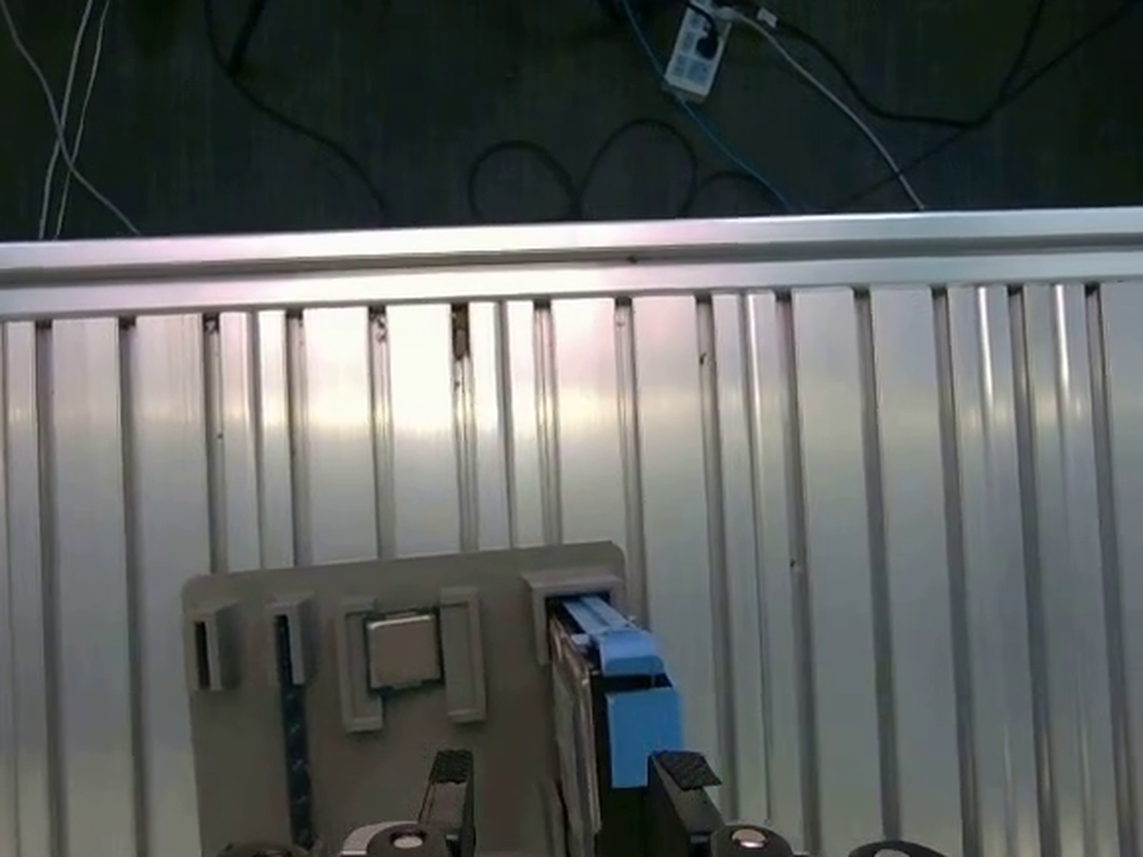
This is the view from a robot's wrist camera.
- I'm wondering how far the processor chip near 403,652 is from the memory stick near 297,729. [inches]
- My estimate is 2.3in.
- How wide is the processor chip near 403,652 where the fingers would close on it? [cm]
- 3.2cm or so.
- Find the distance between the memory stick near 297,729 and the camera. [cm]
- Depth: 34.8cm.
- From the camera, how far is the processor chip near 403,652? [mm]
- The depth is 355mm.
